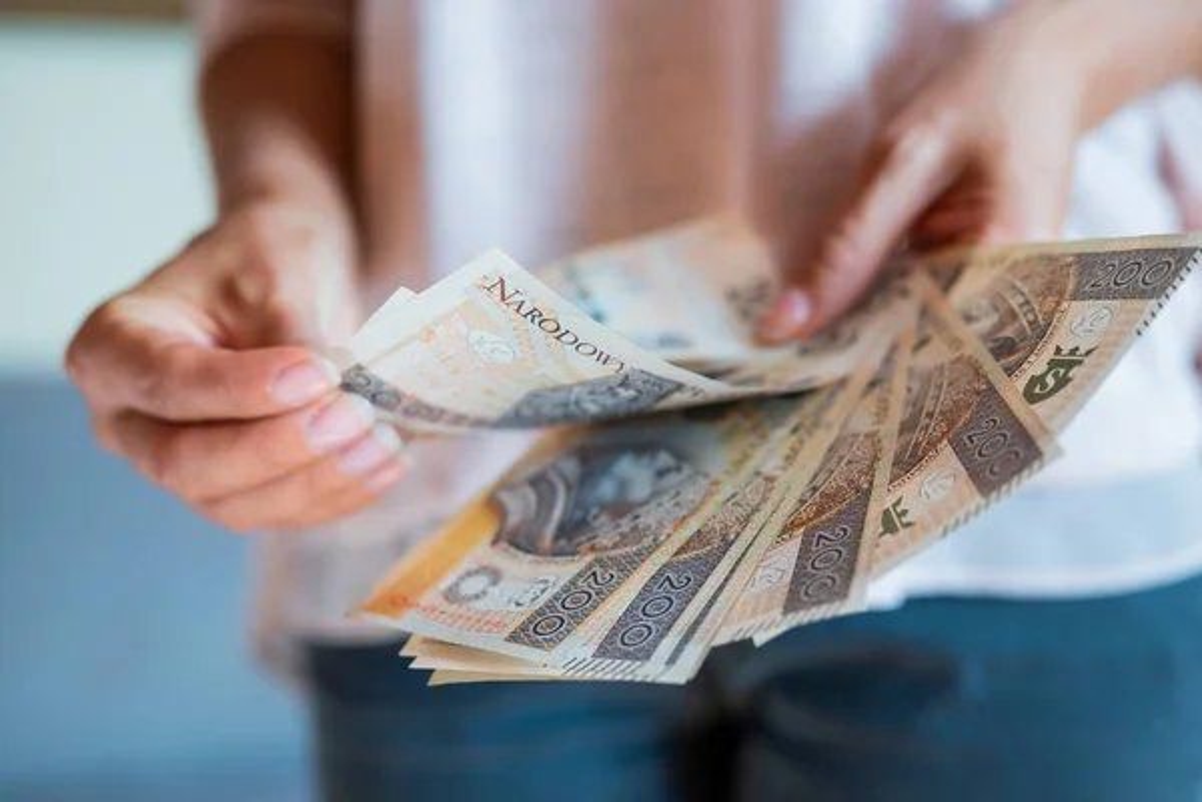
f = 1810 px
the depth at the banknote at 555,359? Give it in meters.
0.421
